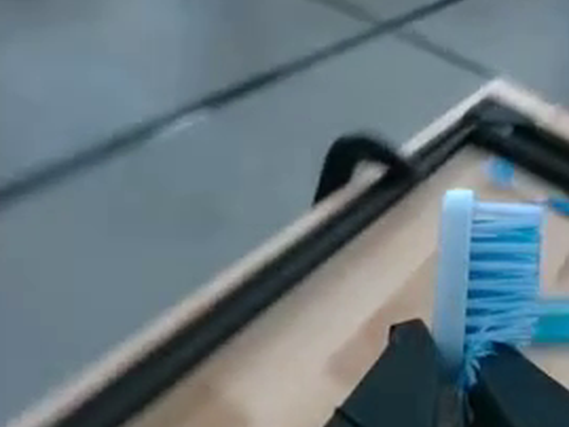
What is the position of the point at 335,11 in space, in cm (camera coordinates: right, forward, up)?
(24.8, 324.8, 94.6)

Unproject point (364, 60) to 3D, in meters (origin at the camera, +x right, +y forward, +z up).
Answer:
(0.346, 2.894, 0.644)

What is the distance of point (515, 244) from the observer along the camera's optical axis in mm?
99

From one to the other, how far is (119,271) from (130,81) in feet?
3.074

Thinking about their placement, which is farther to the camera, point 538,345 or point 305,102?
point 305,102

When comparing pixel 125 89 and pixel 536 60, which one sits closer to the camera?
pixel 125 89

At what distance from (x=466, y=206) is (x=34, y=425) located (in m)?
0.313

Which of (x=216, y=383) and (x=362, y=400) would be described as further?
(x=216, y=383)

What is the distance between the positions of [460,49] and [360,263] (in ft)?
9.486

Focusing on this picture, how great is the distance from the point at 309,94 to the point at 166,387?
7.459 ft

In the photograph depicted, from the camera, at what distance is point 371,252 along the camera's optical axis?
519mm

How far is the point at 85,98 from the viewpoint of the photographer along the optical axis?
2.302 m

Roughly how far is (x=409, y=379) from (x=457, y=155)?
593 millimetres

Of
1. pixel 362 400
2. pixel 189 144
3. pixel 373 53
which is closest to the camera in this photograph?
pixel 362 400

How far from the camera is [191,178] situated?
6.757ft

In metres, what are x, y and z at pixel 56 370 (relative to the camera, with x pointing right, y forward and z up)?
(-0.462, 1.474, -0.326)

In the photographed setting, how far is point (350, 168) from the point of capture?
1.926 ft

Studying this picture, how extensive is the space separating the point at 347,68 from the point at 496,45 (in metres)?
0.925

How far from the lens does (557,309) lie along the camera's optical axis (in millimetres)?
466

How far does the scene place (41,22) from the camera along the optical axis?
2.658m

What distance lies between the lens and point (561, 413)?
2.84 inches

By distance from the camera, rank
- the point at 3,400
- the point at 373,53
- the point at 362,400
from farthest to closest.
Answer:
1. the point at 373,53
2. the point at 3,400
3. the point at 362,400

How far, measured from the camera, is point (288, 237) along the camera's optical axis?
0.497 metres
